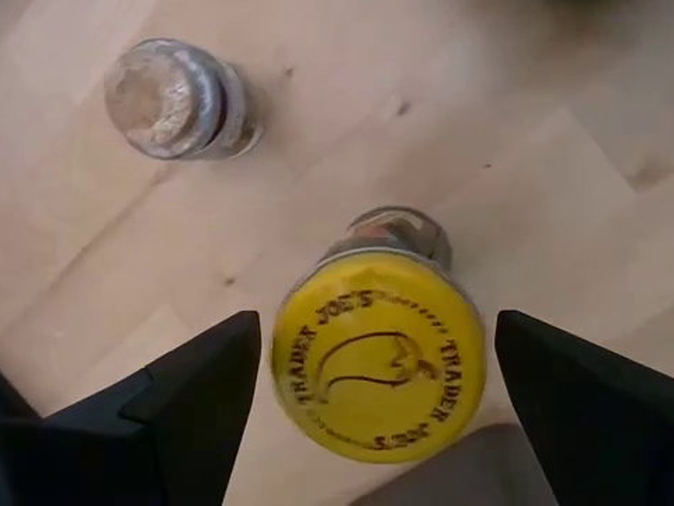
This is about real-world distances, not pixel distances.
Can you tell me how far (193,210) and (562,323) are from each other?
17.1 centimetres

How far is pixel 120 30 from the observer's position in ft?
0.646

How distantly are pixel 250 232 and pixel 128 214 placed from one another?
0.203 ft

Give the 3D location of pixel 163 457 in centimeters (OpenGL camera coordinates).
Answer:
(-2.3, -2.7, -6.0)

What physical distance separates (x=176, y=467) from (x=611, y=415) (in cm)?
6.5

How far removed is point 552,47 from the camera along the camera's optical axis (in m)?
0.171

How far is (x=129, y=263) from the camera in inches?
8.78

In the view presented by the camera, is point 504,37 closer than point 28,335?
Yes

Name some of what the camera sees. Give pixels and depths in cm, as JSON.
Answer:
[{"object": "grey-brown-topped jar", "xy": [167, 103], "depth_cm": 14.2}, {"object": "yellow-topped jar", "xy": [377, 368], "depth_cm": 9.5}]

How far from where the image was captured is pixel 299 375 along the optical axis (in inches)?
3.89

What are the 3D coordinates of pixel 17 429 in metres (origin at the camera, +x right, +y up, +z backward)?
(-0.026, -0.014, -0.036)

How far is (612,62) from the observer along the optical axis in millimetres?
169

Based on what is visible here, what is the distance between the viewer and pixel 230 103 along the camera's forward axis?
6.38 inches

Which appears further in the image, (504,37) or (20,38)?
(20,38)

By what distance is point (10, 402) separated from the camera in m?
0.249

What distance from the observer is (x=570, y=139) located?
0.177 metres

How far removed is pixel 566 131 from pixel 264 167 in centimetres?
12.4

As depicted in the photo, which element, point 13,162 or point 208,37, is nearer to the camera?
point 208,37
